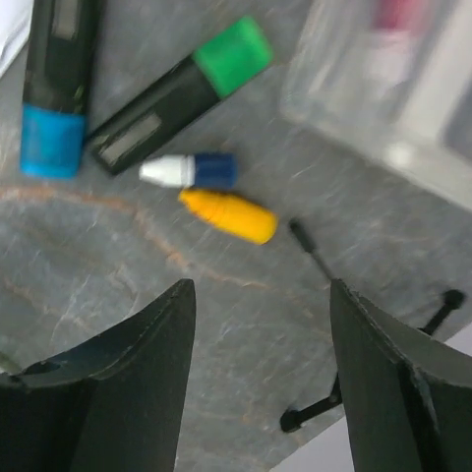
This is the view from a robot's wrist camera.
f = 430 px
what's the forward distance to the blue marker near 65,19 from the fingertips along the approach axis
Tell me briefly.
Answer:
Close to 4.2 inches.
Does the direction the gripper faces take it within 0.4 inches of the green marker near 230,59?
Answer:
No
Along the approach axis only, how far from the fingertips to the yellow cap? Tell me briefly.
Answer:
Around 3.4 inches to go.
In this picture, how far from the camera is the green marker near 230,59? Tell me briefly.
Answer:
It's 8.4 inches away.
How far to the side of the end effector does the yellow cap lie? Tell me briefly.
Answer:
Approximately 0.9 inches left.
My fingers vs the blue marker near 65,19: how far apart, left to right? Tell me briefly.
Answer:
Should be 3.4 inches left.
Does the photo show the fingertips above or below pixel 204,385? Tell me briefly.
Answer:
In the photo, the fingertips are above pixel 204,385.
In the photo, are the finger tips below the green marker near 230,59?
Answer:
Yes.
